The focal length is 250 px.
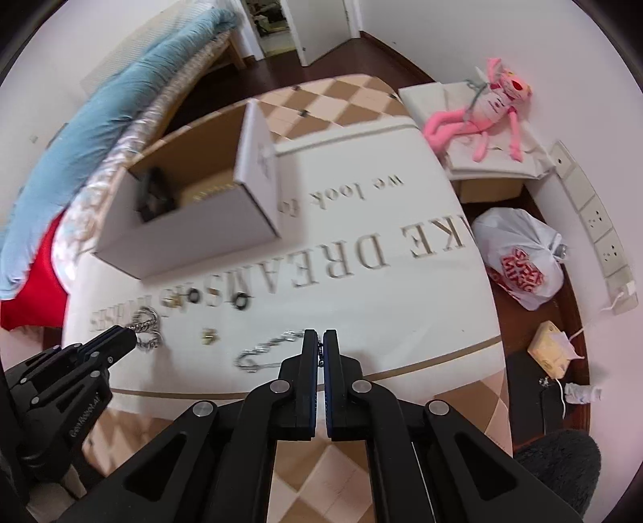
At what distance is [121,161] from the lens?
431 millimetres

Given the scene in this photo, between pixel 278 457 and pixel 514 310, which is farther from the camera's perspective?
pixel 514 310

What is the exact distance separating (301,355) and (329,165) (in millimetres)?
188

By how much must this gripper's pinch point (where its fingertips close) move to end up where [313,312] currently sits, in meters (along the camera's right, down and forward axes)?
(-0.005, -0.009, 0.046)

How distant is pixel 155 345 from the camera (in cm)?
19.3

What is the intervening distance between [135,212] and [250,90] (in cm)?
153.9

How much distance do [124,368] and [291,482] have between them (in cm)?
20.5

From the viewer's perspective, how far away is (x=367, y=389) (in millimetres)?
77

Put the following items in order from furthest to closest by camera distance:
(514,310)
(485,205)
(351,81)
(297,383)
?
(485,205) > (514,310) > (351,81) > (297,383)

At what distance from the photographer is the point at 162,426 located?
161mm

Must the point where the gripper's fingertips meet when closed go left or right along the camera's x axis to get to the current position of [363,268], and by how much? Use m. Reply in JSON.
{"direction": "right", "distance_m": 0.031}

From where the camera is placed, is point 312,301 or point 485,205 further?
point 485,205

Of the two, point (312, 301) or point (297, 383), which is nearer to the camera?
point (297, 383)

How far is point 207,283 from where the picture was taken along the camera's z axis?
0.667 feet

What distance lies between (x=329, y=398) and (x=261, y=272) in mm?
135

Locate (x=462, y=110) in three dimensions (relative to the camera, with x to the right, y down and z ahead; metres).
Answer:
(0.430, -0.491, 0.532)

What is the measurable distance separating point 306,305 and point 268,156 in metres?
0.14

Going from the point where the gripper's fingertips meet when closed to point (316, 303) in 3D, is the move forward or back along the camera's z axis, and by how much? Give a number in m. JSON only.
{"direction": "forward", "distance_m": 0.047}

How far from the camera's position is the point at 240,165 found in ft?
0.47

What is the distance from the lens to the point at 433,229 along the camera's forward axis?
0.18m

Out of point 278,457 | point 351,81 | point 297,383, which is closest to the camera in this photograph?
point 297,383

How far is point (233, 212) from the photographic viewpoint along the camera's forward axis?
0.531ft

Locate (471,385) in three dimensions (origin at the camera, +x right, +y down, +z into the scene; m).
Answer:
(0.102, 0.075, 0.132)

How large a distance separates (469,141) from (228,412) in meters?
0.76

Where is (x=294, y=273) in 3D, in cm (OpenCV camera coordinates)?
(-1.9, 0.0, 18.9)

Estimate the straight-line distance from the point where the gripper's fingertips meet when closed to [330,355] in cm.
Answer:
3.0

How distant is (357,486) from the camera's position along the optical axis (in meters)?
0.12
